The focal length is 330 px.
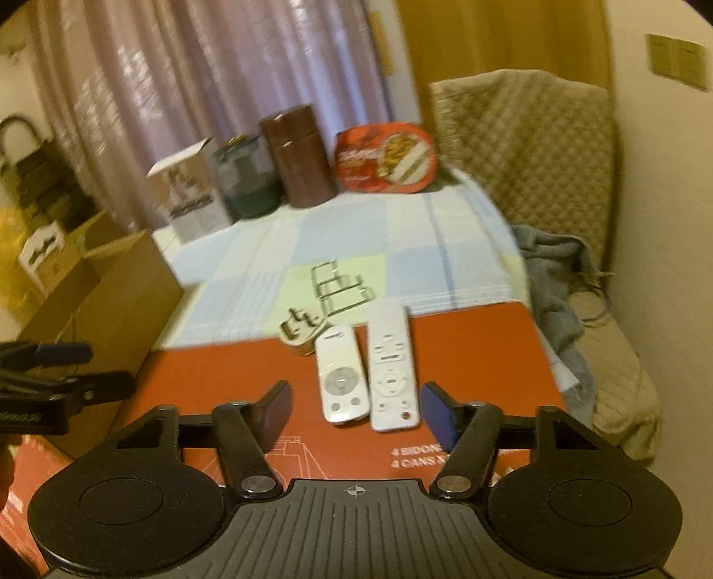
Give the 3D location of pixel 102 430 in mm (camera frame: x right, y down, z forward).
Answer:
(-322, 156, 313)

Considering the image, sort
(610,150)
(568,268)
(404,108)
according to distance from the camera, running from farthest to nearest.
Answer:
(404,108)
(568,268)
(610,150)

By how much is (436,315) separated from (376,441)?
0.499 feet

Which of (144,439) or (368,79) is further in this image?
(368,79)

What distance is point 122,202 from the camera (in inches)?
60.65

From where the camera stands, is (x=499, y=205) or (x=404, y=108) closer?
(x=499, y=205)

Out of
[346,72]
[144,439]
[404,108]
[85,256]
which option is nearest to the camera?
[144,439]

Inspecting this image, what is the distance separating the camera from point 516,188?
2.030 feet

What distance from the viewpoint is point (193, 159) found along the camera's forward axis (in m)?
0.55

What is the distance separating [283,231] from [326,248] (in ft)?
0.42

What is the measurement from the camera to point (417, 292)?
384 mm

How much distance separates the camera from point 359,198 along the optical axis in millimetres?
608

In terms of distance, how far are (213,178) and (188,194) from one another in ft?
0.20

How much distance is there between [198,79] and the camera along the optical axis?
3.647ft

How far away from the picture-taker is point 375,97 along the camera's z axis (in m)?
1.25

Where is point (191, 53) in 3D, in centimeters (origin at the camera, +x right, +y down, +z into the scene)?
(-72.4, -112.8, 101.8)

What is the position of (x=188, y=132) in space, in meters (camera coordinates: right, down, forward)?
(-0.824, -0.867, 1.334)

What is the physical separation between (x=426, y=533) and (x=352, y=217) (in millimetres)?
545

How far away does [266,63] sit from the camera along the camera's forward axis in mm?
1120

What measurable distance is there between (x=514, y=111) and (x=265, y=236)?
548 millimetres

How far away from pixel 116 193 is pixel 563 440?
2.15 metres

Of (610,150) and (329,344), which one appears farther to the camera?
(610,150)

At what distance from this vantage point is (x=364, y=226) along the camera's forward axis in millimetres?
523
